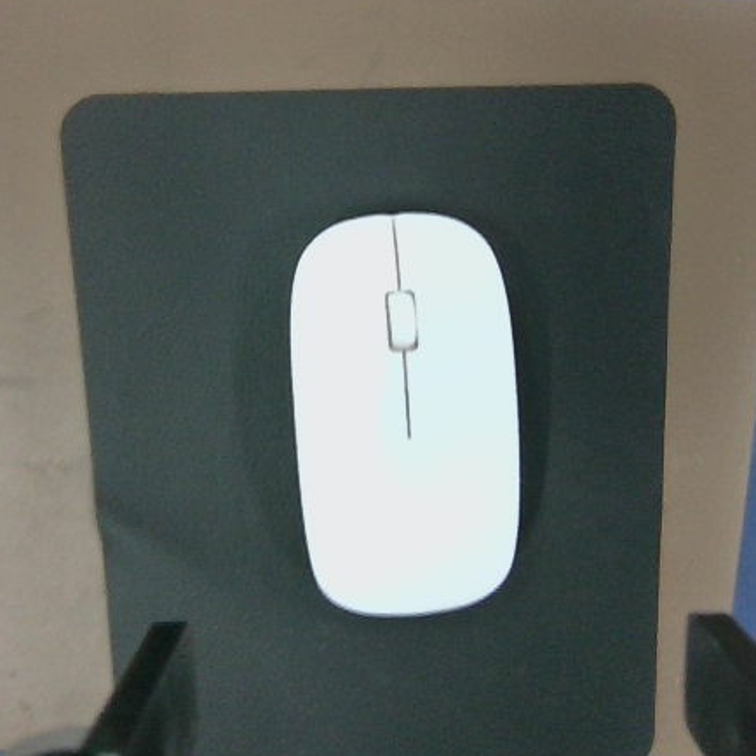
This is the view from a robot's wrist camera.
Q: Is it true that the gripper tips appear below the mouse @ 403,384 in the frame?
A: Yes.
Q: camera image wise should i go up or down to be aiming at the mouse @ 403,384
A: Needs to go up.
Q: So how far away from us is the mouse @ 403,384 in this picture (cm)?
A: That's 20.5 cm.
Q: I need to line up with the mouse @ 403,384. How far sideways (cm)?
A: Roughly 0.5 cm left.
